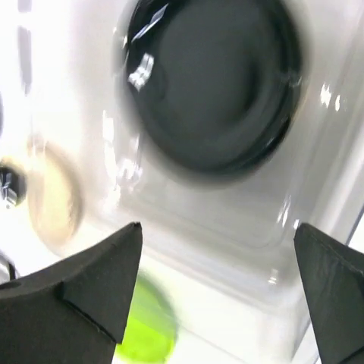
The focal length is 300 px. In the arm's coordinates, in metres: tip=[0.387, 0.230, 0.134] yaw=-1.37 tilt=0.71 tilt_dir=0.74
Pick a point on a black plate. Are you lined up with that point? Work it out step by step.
Black plate: at (211, 84)
Spot straight below the gripper: (282, 171)
Error right in the image ~ -0.052 m
Error up in the image ~ 0.076 m
Image right, in the arm's axes = (cos(yaw), sin(yaw)) = (cos(-1.37), sin(-1.37)) = (0.199, -0.980)
Image up, in the arm's axes = (-sin(yaw), cos(yaw)) = (0.980, 0.199)
Move = error right * image right + error up * image up = -0.052 * (0.199, -0.980) + 0.076 * (0.980, 0.199) = (0.064, 0.066) m
Goal = tip + move = (0.387, 0.230) + (0.064, 0.066) = (0.451, 0.296) m
Distance to move = sqrt(0.064**2 + 0.066**2) = 0.092 m
Lined up (within 0.02 m)? 0.092 >= 0.02, so no
